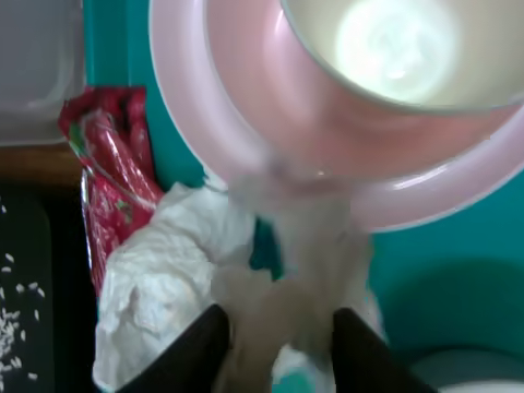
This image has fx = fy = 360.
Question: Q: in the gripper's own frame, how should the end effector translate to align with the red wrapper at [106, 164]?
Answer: 3.2 inches left and 0.5 inches up

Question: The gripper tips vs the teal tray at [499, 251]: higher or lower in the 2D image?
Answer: lower

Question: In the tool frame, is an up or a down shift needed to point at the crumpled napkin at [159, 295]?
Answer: down

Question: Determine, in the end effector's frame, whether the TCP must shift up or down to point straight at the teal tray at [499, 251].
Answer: down

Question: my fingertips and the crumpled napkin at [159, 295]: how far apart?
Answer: 2.4 inches

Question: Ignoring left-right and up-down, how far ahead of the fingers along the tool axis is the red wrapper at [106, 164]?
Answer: 3.4 inches

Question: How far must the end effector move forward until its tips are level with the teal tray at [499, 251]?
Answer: 2.5 inches

